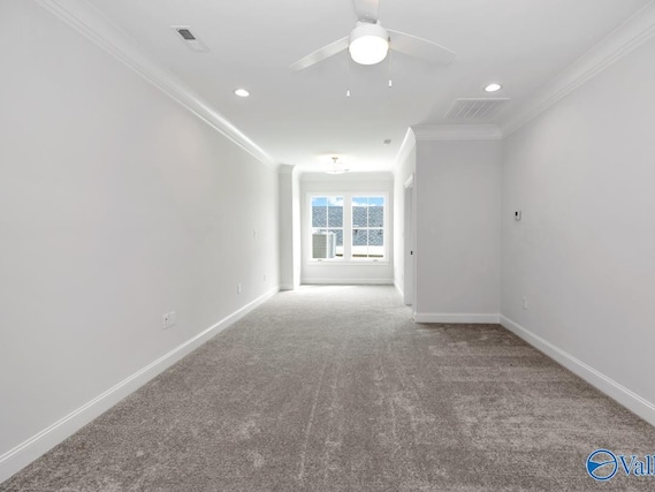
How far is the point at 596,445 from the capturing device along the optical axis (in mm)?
1812

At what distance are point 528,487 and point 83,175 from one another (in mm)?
2966

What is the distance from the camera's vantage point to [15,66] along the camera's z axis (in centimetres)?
172

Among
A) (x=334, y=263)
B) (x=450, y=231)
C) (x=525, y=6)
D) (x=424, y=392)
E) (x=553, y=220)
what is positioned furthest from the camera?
(x=334, y=263)

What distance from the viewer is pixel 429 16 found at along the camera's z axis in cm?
209

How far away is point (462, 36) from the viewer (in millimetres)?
2299

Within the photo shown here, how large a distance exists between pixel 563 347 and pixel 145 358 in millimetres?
3584

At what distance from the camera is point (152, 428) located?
6.84 ft

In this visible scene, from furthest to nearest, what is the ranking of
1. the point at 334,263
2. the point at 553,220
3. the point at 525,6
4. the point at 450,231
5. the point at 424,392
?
1. the point at 334,263
2. the point at 450,231
3. the point at 553,220
4. the point at 424,392
5. the point at 525,6

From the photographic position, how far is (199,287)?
361 cm

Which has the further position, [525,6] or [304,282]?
[304,282]

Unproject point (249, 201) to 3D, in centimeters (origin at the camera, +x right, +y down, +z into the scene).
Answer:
(-122, -70, 524)

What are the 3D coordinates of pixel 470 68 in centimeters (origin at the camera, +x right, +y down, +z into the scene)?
(120, -148, 275)

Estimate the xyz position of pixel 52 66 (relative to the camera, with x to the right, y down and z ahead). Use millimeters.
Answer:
(-1544, -1009, 1919)

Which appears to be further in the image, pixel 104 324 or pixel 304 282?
pixel 304 282

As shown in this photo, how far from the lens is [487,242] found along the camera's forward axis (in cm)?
429

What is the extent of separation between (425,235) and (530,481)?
122 inches

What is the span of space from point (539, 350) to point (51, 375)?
3.94m

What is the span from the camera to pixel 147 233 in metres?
2.74

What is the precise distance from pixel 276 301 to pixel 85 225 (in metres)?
4.09

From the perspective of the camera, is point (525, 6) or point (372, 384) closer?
point (525, 6)

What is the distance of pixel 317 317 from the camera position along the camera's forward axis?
481 cm

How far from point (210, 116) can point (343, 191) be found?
4.52 metres
